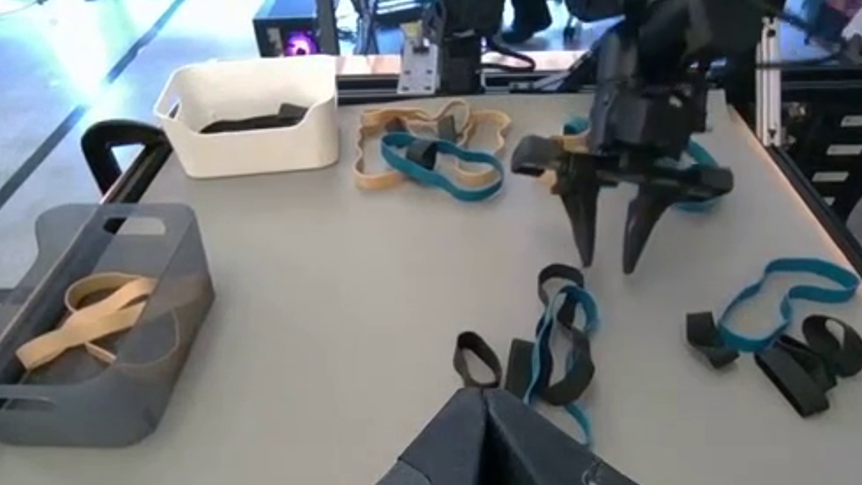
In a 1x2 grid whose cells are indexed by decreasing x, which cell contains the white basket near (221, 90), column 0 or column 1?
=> column 1
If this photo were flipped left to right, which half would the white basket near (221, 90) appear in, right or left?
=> right
